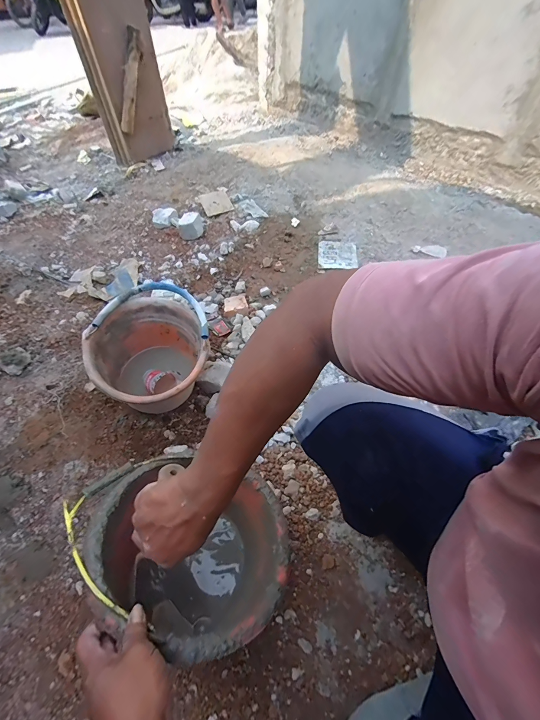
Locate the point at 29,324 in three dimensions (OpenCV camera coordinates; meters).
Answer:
(-0.805, -0.118, 1.014)

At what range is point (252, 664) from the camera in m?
0.517

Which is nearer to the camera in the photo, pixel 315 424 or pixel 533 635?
pixel 533 635

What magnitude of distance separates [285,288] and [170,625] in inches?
38.33

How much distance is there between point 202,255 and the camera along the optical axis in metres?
1.221

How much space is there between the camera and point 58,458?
2.286 feet

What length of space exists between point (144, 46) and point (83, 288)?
5.156ft

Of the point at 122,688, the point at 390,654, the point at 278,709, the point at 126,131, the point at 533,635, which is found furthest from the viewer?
the point at 126,131

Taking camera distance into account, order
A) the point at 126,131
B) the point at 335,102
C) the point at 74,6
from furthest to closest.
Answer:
the point at 335,102 → the point at 126,131 → the point at 74,6

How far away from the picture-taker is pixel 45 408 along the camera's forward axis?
0.777 m

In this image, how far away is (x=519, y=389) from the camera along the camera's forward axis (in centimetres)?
16.2

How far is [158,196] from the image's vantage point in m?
1.637

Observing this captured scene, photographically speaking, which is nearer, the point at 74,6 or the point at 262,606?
the point at 262,606

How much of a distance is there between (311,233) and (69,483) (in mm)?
1232

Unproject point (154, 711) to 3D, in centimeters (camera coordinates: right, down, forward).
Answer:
(-10.2, 31.3, 26.9)

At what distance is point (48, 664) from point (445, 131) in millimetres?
2637

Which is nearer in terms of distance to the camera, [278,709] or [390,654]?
[278,709]

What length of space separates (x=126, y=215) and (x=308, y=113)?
5.589ft

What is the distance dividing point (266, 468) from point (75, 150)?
2.639m

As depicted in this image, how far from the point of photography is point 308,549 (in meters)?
0.631

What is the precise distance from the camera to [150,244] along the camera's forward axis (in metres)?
1.316

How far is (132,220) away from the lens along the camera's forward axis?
1457 millimetres

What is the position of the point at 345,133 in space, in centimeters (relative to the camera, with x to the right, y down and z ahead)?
(52.8, -158.0, 211.1)
